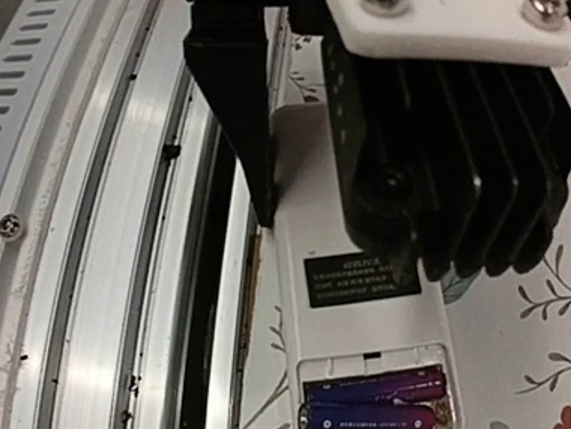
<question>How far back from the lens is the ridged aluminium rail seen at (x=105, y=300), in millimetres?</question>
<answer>It's about 181 mm away.</answer>
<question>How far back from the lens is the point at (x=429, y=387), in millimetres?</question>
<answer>It's about 152 mm away.</answer>
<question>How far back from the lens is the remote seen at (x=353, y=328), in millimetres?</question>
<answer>It's about 161 mm away.</answer>
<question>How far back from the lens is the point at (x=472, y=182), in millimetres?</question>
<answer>It's about 59 mm away.</answer>
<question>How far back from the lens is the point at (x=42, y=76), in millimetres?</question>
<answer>It's about 225 mm away.</answer>
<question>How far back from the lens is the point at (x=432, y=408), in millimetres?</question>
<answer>It's about 150 mm away.</answer>
